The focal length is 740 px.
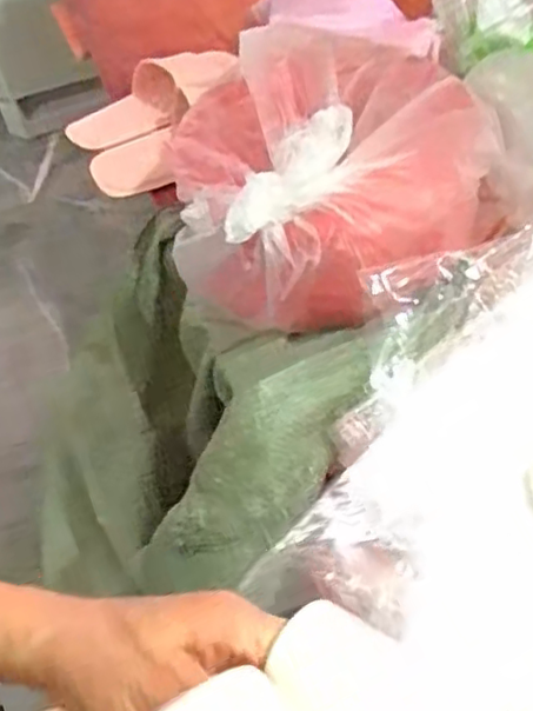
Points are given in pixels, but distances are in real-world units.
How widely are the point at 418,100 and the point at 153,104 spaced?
38.4 cm

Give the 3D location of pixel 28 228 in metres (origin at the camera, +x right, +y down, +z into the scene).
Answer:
(-0.483, -0.257, 1.527)

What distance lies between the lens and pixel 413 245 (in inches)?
22.98

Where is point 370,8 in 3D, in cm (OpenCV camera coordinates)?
(12.3, -40.8, 87.6)

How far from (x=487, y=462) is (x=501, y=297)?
14.2 cm

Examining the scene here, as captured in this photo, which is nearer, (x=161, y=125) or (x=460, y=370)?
(x=460, y=370)

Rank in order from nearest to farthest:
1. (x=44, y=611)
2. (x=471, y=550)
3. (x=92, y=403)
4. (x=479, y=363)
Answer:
1. (x=44, y=611)
2. (x=471, y=550)
3. (x=479, y=363)
4. (x=92, y=403)

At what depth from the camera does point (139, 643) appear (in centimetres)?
27.8

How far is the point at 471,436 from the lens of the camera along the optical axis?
51.4cm

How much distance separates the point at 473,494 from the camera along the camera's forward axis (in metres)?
0.500

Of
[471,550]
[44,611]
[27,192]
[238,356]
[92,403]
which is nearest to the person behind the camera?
[44,611]

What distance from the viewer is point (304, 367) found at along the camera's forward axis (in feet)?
1.790

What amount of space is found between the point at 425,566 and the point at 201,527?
173 millimetres

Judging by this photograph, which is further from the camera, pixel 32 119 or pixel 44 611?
pixel 32 119

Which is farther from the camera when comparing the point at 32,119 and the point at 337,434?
the point at 32,119

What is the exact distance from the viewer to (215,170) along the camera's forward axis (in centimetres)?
61.0

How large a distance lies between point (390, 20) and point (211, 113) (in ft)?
1.099

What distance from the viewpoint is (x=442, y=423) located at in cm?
51.5

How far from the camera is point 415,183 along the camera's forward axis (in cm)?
55.4

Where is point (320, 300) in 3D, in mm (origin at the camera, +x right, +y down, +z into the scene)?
(45, -45, 608)

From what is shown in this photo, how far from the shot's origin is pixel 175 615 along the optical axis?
28.8 cm

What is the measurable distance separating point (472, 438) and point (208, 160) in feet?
1.002

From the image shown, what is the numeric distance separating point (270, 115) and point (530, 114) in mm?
234
